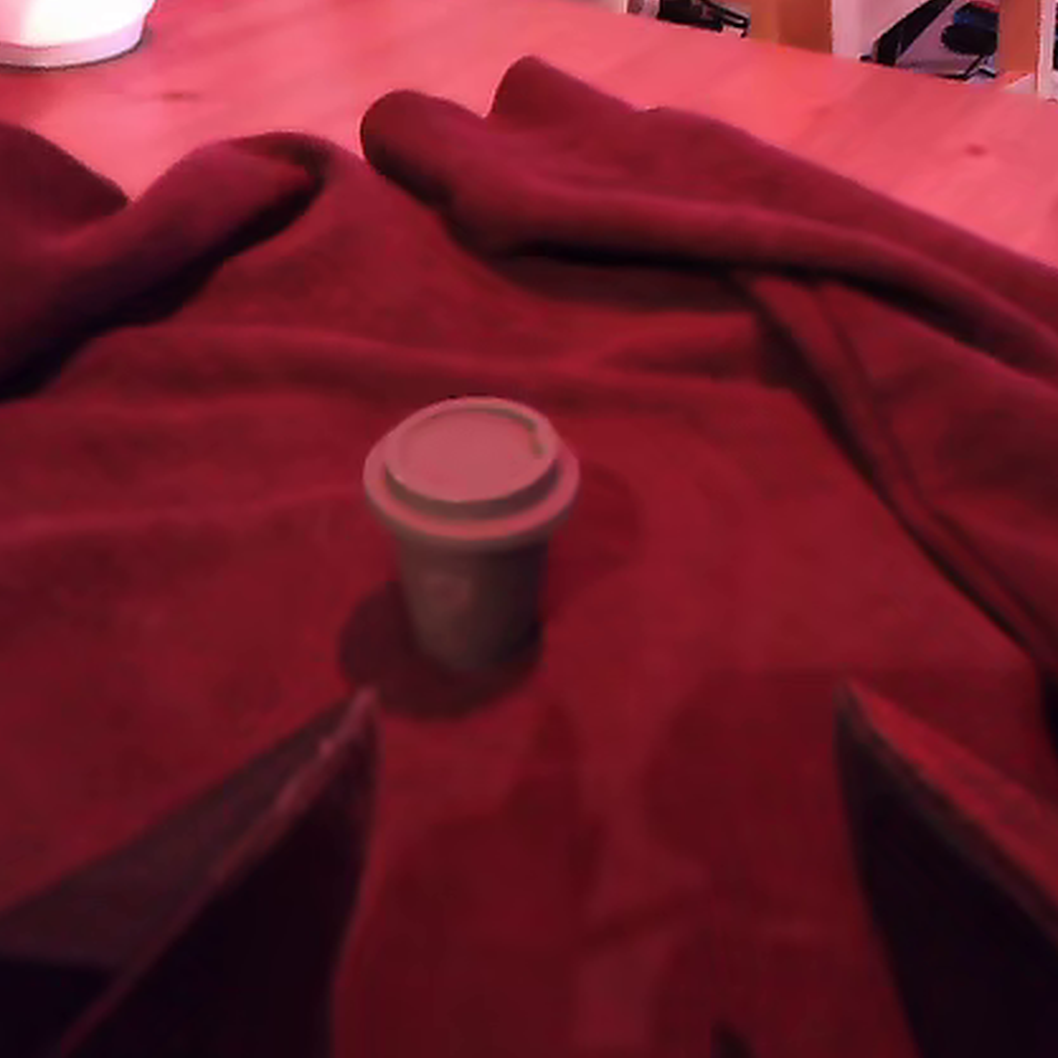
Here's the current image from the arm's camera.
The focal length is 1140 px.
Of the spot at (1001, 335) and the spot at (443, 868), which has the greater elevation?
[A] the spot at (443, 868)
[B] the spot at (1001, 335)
B
